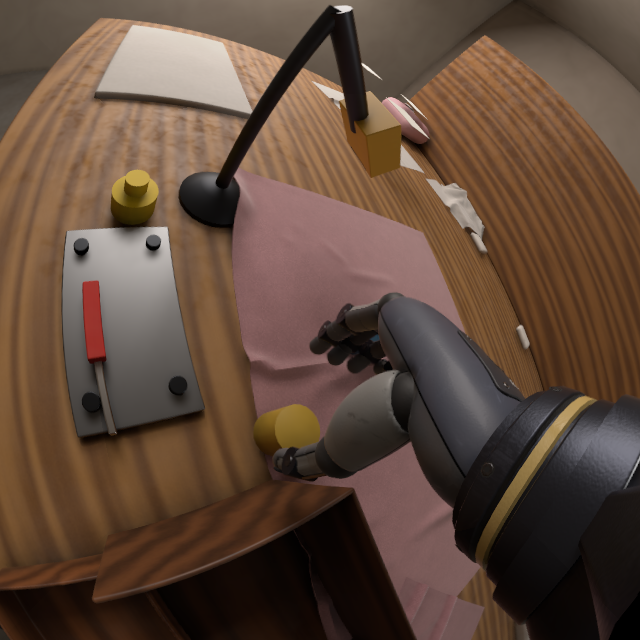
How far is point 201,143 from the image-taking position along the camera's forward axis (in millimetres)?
406

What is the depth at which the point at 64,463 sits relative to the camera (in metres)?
0.158

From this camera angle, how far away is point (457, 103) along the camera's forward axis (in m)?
1.115

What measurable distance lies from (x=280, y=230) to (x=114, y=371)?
1.011ft

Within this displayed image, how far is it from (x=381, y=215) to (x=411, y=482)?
57.1 cm

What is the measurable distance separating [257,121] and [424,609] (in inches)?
28.68

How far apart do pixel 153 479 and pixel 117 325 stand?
0.149m

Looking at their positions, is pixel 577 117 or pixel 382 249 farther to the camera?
pixel 577 117

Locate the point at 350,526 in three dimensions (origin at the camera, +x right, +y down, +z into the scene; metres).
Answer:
(0.023, 0.155, 0.177)

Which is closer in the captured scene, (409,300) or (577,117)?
(409,300)

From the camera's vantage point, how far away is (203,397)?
0.872 feet

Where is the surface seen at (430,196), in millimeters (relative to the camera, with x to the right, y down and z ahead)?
(434, -485, 1007)

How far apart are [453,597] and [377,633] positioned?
0.282 m

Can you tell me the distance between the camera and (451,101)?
113.6 cm

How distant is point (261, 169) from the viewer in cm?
46.6

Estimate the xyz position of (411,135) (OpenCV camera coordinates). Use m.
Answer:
(0.467, -0.943, 1.217)

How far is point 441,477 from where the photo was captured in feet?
0.223

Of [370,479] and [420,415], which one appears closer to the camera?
[420,415]

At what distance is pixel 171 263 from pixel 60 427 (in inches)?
8.26

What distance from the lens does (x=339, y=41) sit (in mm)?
190

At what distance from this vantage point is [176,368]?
0.832ft

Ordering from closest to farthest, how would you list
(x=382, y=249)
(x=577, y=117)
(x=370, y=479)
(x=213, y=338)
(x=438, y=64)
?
(x=213, y=338) → (x=370, y=479) → (x=382, y=249) → (x=577, y=117) → (x=438, y=64)

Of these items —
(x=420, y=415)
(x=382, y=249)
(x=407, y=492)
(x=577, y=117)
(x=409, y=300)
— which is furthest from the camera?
(x=577, y=117)
